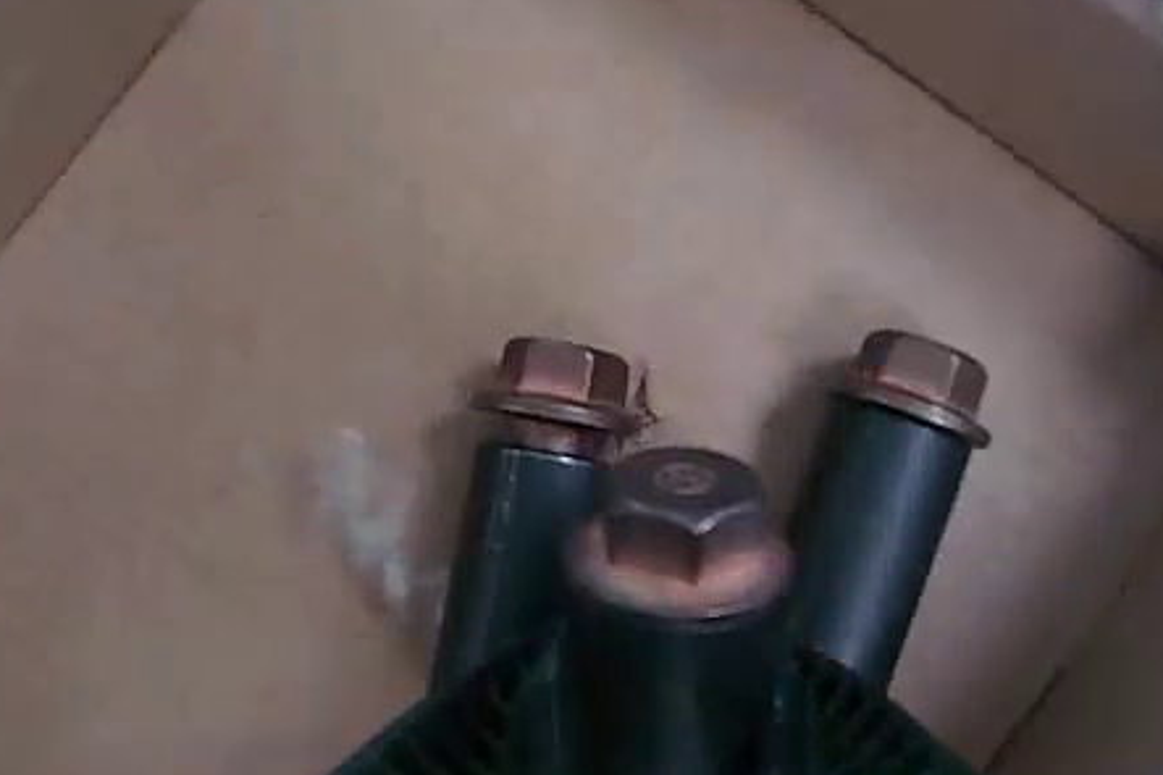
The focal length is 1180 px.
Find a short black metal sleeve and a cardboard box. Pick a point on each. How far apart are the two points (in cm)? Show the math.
Short black metal sleeve: at (883, 476), depth ≈ 16.1 cm
Cardboard box: at (715, 109), depth ≈ 17.4 cm
Gap across the image ≈ 5.9 cm
Depth gap = 17.4 - 16.1 = 1.3 cm
Distance = sqrt(gap across the image^2 + depth gap^2) = sqrt(5.9^2 + 1.3^2) = 6.0 cm
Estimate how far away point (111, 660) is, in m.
0.172
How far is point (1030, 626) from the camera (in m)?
0.178
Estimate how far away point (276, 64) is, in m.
0.171
